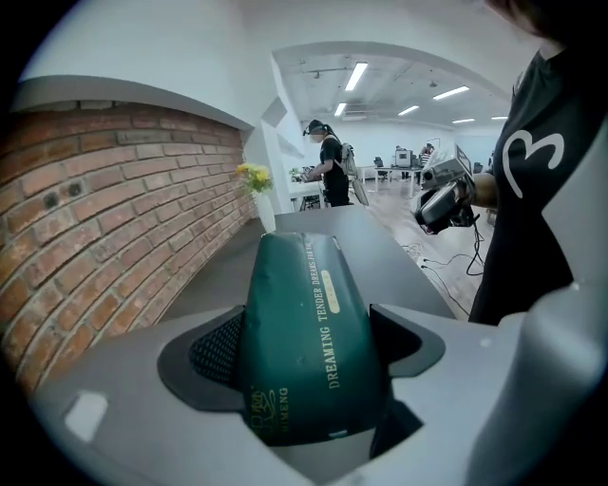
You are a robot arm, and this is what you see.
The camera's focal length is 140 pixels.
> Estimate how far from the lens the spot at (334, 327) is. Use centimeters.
The camera is 6.8 cm from the spot at (334, 327).
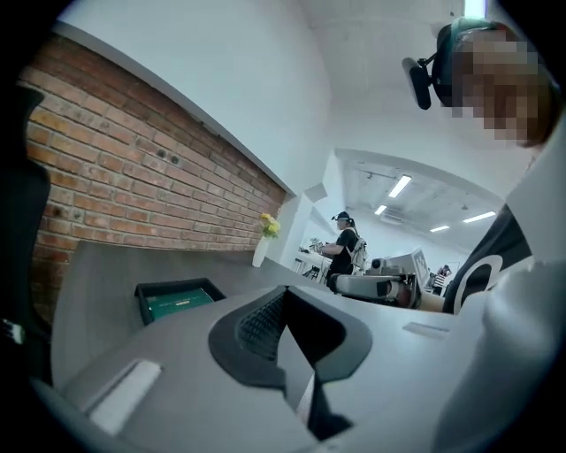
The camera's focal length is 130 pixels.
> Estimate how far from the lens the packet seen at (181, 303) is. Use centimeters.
The camera is 26.2 cm from the packet seen at (181, 303).
